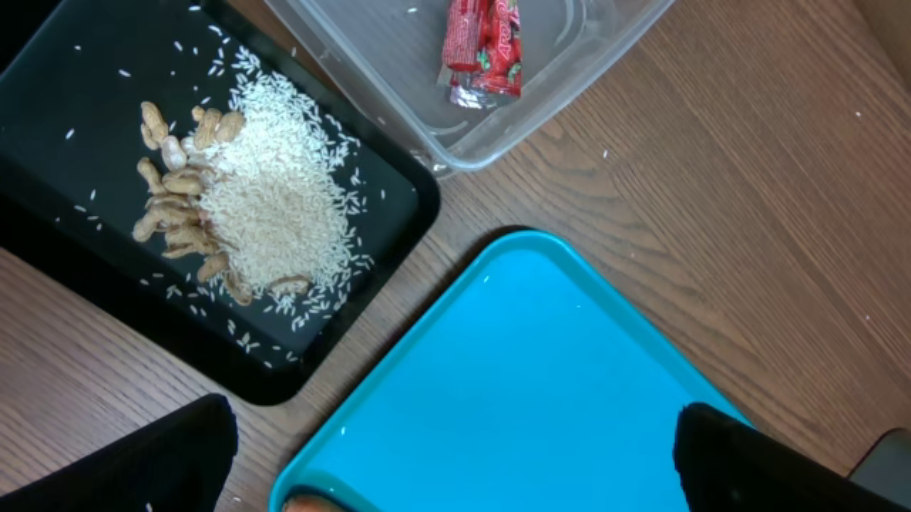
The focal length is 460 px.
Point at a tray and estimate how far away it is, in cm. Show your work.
Pixel: (64, 90)
Opposite edges: (94, 301), (289, 57)
Size in the image = √((289 - 94)² + (301 - 57)²) = 312 px
Real size ≈ 19.3 cm
Distance = focal length · real size / size in the image = 460 · 19.3 / 312 = 28.5 cm
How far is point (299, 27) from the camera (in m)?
0.302
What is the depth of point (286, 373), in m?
0.326
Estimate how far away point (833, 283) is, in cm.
40.5
